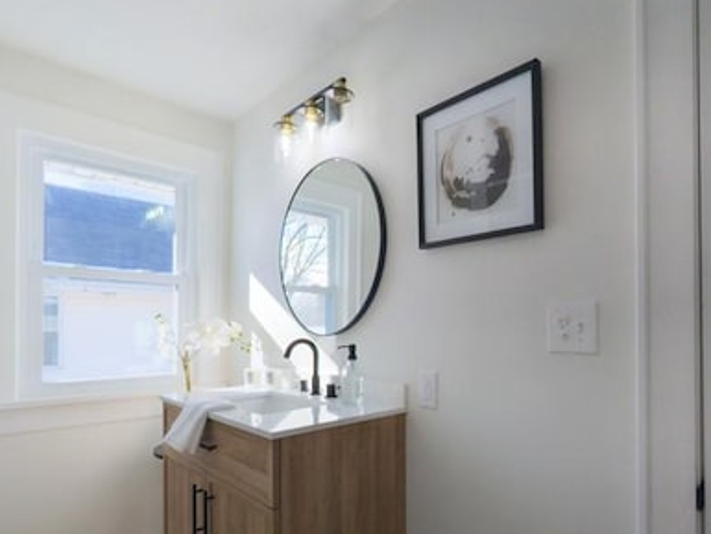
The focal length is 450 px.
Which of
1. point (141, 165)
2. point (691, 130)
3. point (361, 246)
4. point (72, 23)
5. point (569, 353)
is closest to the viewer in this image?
point (691, 130)

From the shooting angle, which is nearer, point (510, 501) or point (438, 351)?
point (510, 501)

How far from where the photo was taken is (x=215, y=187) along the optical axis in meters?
2.75

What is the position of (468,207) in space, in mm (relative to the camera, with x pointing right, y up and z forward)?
(353, 170, 1355)

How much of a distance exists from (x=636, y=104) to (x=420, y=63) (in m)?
0.81

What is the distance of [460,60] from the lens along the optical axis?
4.82ft

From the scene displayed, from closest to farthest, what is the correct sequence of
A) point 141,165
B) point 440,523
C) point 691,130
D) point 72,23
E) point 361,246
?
point 691,130 → point 440,523 → point 361,246 → point 72,23 → point 141,165

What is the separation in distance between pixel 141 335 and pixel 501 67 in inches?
83.6

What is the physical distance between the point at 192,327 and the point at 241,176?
2.86 feet

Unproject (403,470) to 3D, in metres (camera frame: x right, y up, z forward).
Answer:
(0.17, -0.70, 1.47)

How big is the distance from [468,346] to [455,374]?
102mm

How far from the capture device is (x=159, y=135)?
2.63 m

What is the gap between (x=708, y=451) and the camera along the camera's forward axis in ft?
2.60

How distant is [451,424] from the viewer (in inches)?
52.7

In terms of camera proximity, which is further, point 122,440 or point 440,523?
point 122,440

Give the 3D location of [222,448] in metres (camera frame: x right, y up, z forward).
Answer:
(-0.40, -0.58, 1.46)

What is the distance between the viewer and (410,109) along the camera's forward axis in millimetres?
1622

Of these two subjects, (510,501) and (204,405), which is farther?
(204,405)

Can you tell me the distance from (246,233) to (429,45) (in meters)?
1.42

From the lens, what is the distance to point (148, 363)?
2.51 meters

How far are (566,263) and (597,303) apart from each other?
0.13 meters

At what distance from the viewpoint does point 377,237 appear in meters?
1.68

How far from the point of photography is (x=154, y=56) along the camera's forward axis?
7.43 feet
